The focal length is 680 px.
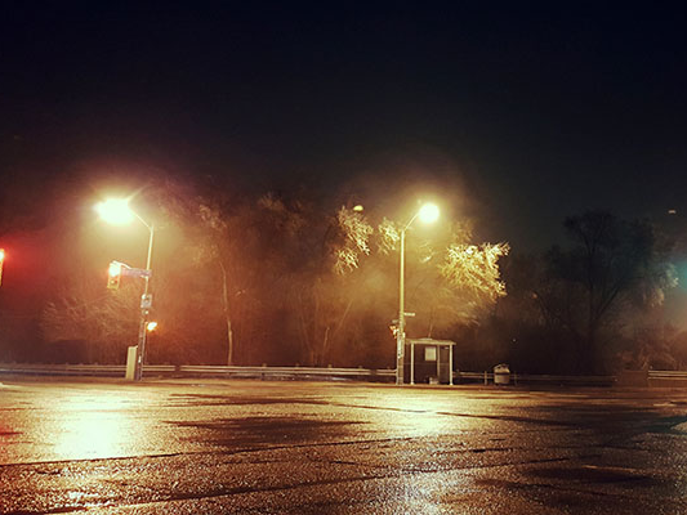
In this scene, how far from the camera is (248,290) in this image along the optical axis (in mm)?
45056

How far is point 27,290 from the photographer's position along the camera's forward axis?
53057 mm

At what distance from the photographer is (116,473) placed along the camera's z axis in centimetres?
687

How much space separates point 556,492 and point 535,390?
95.3 feet

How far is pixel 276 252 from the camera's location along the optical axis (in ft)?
141

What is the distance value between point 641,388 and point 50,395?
3346cm

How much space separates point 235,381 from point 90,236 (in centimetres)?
1913

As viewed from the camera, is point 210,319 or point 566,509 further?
point 210,319

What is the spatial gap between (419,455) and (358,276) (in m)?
33.9

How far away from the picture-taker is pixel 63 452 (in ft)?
26.8

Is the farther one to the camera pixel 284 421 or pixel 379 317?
pixel 379 317

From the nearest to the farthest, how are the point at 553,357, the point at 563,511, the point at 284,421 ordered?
the point at 563,511
the point at 284,421
the point at 553,357

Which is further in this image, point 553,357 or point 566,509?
point 553,357

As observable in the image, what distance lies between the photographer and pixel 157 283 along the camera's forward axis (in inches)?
1835

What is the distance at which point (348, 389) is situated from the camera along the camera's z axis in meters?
27.7

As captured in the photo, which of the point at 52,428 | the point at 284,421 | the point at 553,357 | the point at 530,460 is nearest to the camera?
the point at 530,460

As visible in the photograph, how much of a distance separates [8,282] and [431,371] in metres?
35.9

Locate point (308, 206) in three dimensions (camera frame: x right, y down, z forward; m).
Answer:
(-2.15, -3.15, 42.02)

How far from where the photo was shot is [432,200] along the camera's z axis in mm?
40206

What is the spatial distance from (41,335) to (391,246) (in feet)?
96.5

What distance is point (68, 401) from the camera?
56.1 feet

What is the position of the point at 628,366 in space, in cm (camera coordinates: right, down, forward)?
(2090, 799, 4963)

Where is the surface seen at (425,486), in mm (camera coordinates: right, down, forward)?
(797, 2209, 6548)
